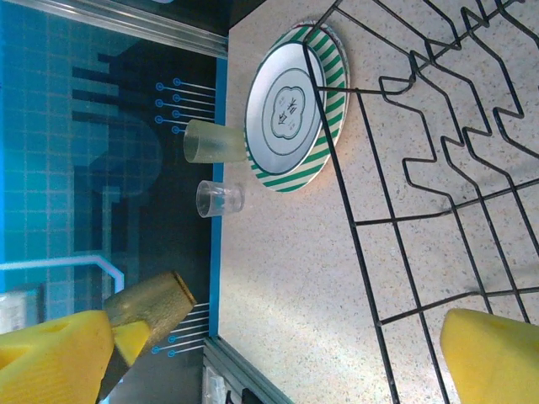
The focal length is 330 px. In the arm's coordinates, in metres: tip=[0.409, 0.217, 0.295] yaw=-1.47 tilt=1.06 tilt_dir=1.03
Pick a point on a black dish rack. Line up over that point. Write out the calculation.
Black dish rack: pixel (476, 20)
Where the gripper would land: right of the picture
Error right in the picture ≈ -0.052 m
Error up in the picture ≈ 0.225 m
Picture right, in the arm's axes = (cos(yaw), sin(yaw)) = (cos(-1.47), sin(-1.47)) = (0.101, -0.995)
Picture up, in the arm's axes = (-sin(yaw), cos(yaw)) = (0.995, 0.101)
Move = error right × picture right + error up × picture up = -0.052 × (0.101, -0.995) + 0.225 × (0.995, 0.101) = (0.219, 0.074) m
New position = tip + move = (0.409, 0.217) + (0.219, 0.074) = (0.628, 0.291) m
Distance to move = √(0.219² + 0.074²) = 0.231 m
Lined up to begin with (within 0.02 m)? 0.231 ≥ 0.02, so no
